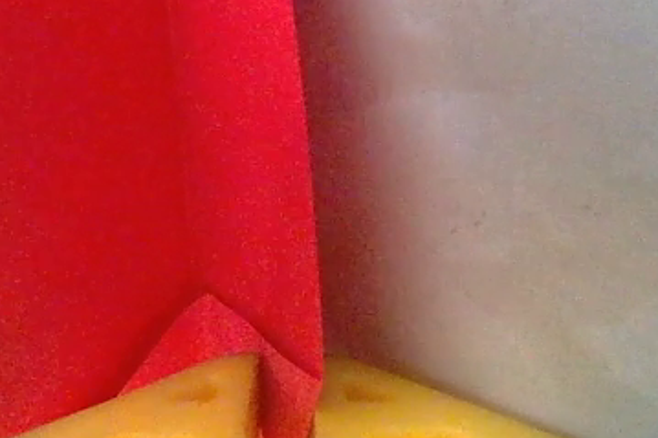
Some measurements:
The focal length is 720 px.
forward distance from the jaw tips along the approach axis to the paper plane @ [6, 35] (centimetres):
1.6
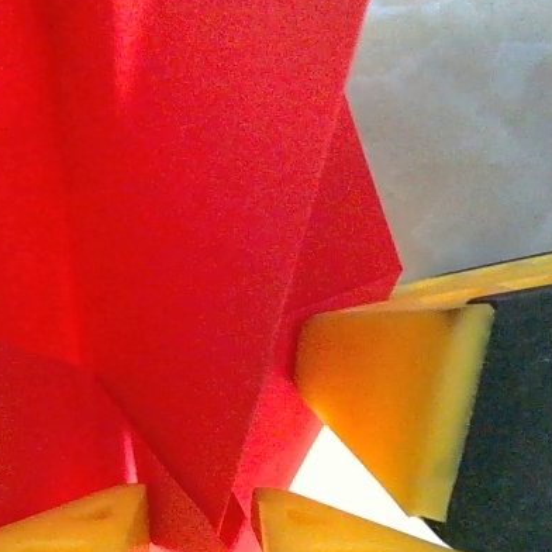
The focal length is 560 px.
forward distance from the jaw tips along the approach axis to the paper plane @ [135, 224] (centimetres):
2.1
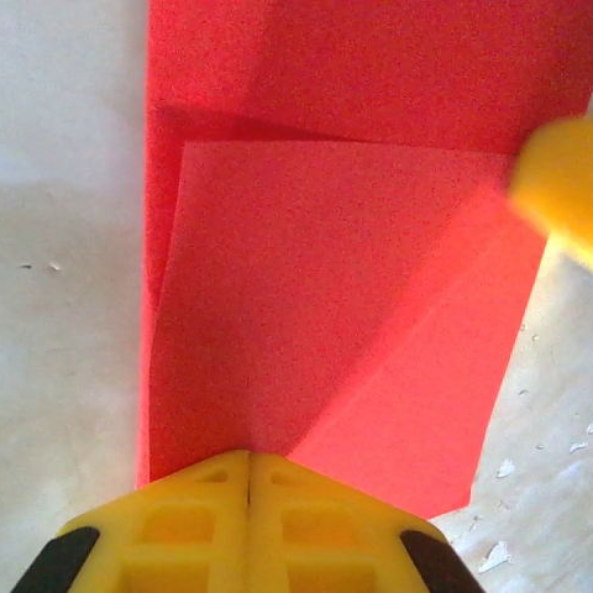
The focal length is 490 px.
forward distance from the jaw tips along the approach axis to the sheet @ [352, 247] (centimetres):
1.2
